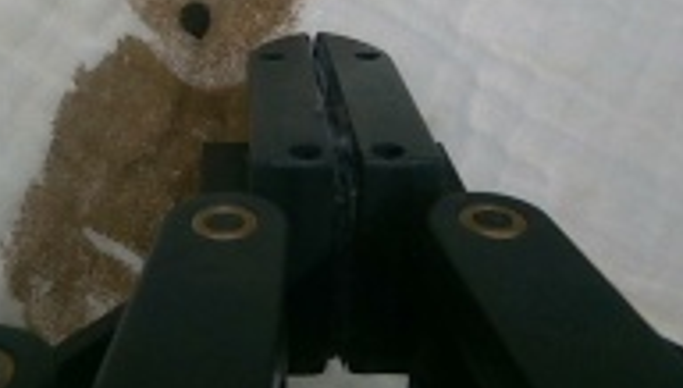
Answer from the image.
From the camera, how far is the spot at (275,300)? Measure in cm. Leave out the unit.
6.5

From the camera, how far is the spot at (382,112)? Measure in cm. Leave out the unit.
8.8

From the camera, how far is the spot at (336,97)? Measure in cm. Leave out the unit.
9.3

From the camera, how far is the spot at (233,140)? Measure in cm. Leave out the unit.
9.8

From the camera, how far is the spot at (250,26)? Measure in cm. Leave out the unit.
11.2

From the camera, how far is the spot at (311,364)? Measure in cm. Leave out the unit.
8.5

